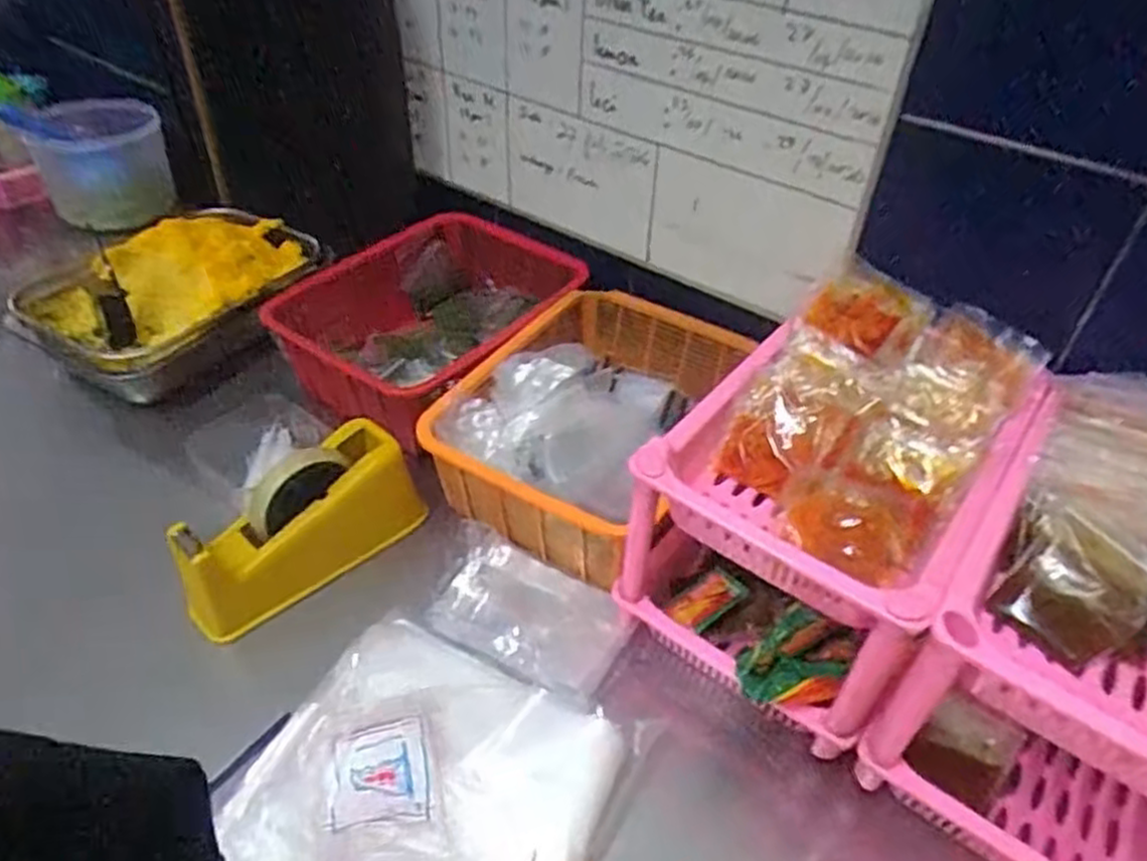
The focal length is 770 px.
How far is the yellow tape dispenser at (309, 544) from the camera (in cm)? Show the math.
Endpoints: (183, 594), (407, 461)
Real span ~ 21.5 cm
Span in pixels = sqrt((407 - 183)**2 + (594 - 461)**2) = 261 px
Distance = focal length * real span / span in pixels = 770 * 21.5 / 261 = 63.4 cm
